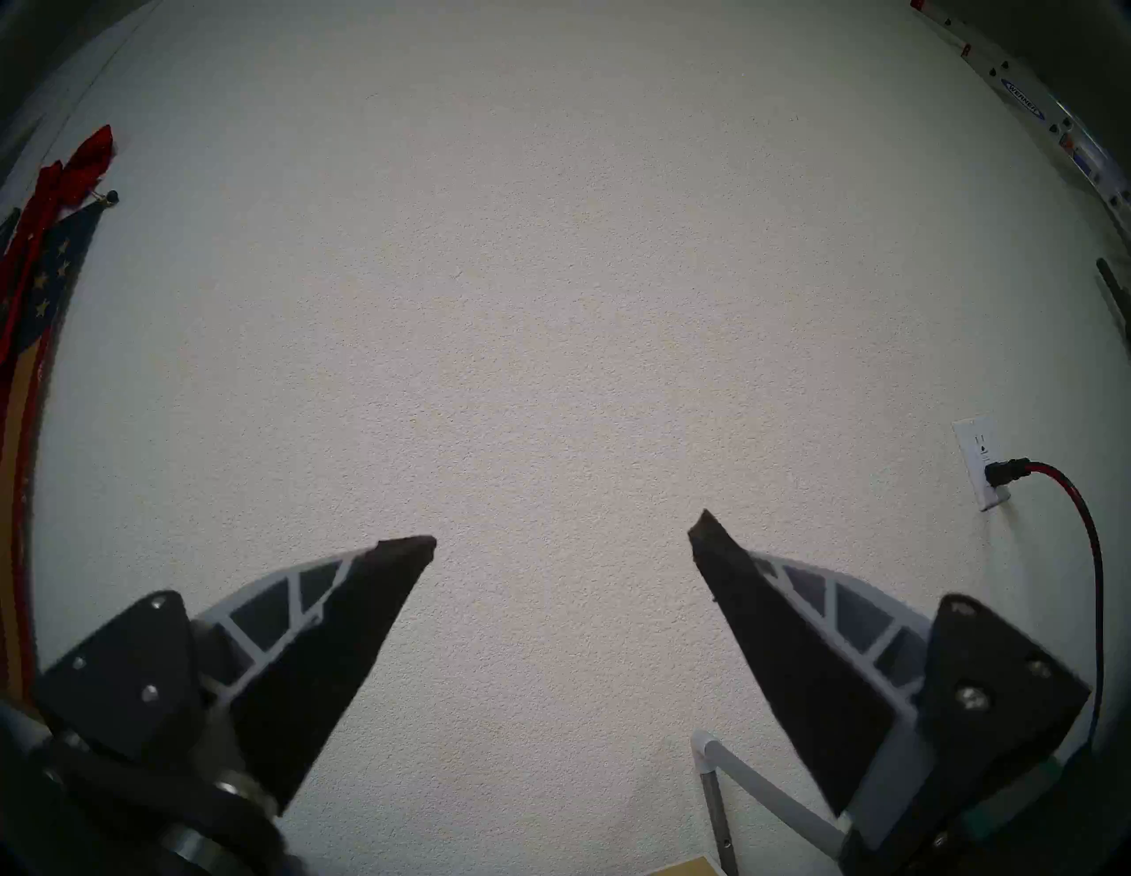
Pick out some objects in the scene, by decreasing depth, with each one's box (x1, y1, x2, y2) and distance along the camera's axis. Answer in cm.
white power outlet: [953, 415, 1010, 511]; 44.9 cm
gray metal tube: [692, 731, 845, 860]; 23.4 cm

